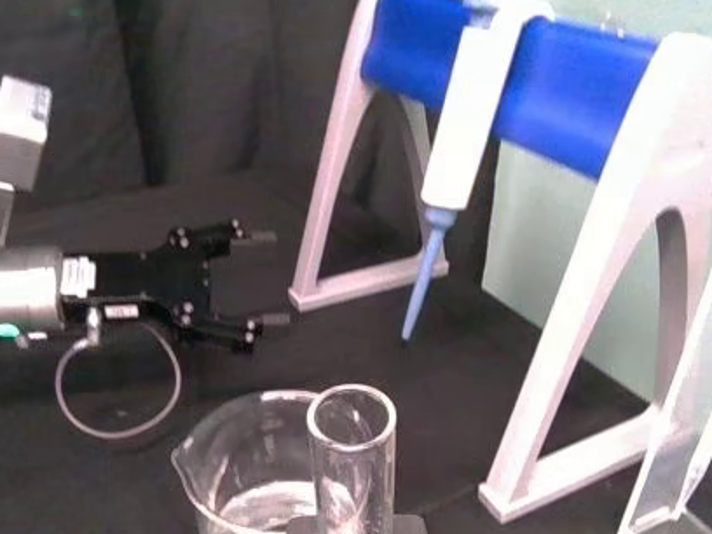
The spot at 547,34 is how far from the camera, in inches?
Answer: 15.8 in, roughly.
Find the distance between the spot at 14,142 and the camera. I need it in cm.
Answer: Roughly 33.3 cm.
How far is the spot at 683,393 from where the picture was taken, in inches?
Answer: Somewhere near 14.1 in.
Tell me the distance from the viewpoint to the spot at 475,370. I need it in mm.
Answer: Estimated at 564 mm.
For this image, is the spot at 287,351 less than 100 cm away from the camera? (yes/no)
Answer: yes
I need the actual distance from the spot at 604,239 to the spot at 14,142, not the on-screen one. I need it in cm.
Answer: Approximately 29.7 cm.
